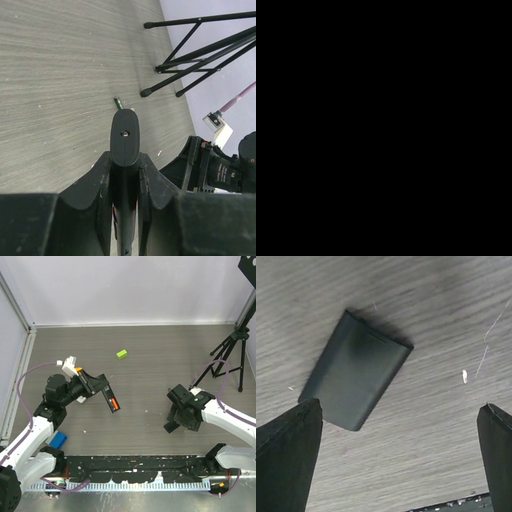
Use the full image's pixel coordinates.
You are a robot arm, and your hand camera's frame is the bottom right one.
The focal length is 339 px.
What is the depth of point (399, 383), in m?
0.19
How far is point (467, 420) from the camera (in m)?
0.20
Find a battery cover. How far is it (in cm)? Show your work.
Location: (356, 371)
Edge pixels: (320, 356), (383, 392)
Size in pixels = sqrt((383 - 320)^2 + (392 - 356)^2) = 73 px
Actual size: about 3.9 cm
Depth = focal length * actual size / size in pixels = 339 * 3.9 / 73 = 18.1 cm
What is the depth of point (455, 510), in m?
0.24
